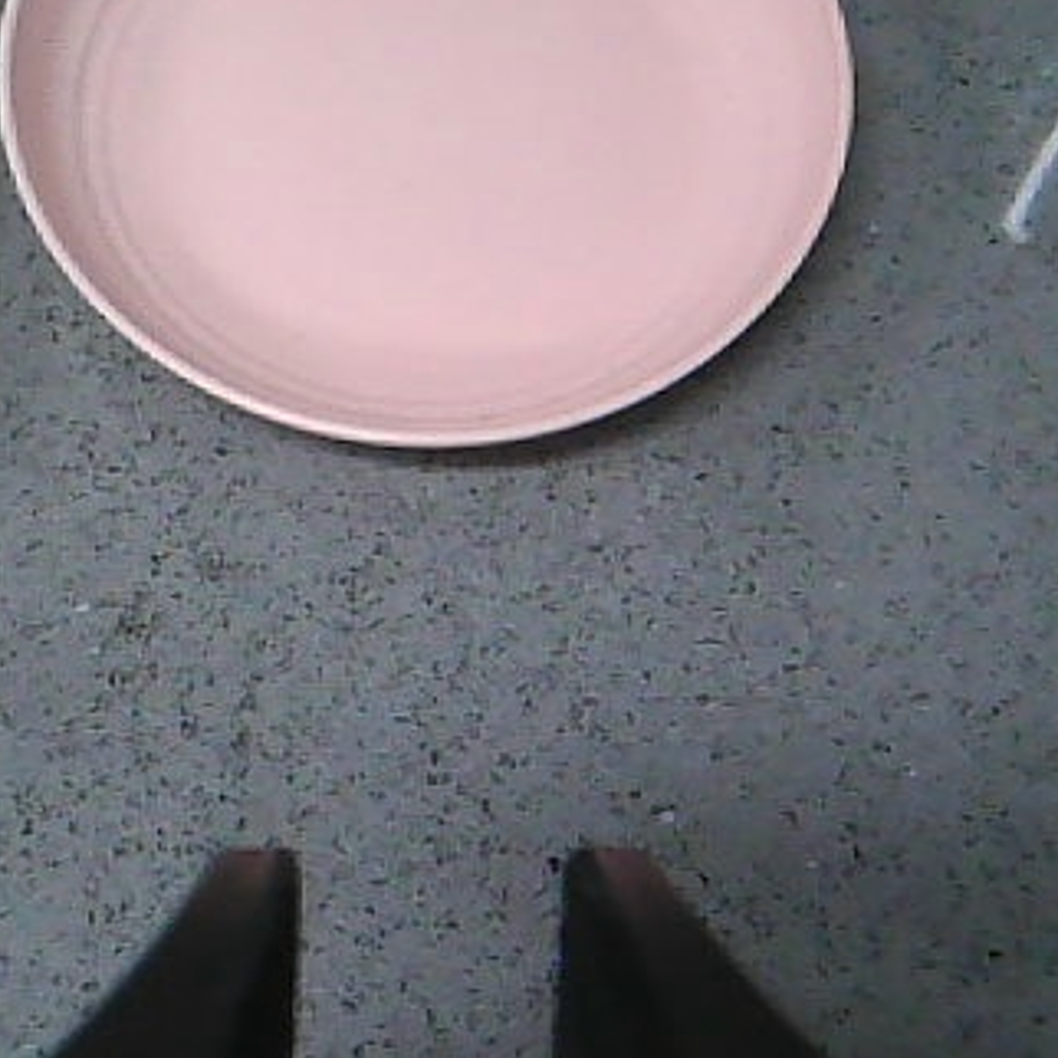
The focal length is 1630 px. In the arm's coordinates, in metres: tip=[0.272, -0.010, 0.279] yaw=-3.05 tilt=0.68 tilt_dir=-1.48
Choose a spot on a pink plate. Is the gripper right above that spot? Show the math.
Pink plate: at (432, 136)
Spot straight below the gripper: (406, 1042)
Error right in the image ~ 0.001 m
Error up in the image ~ 0.213 m
Image right, in the arm's axes = (cos(yaw), sin(yaw)) = (cos(-3.05), sin(-3.05)) = (-0.996, -0.091)
Image up, in the arm's axes = (-sin(yaw), cos(yaw)) = (0.091, -0.996)
Move = error right * image right + error up * image up = 0.001 * (-0.996, -0.091) + 0.213 * (0.091, -0.996) = (0.018, -0.212) m
Target = tip + move = (0.272, -0.010) + (0.018, -0.212) = (0.290, -0.222) m
Length of the move = sqrt(0.018**2 + (-0.212)**2) = 0.213 m
Lined up (within 0.02 m)? 0.213 >= 0.02, so no
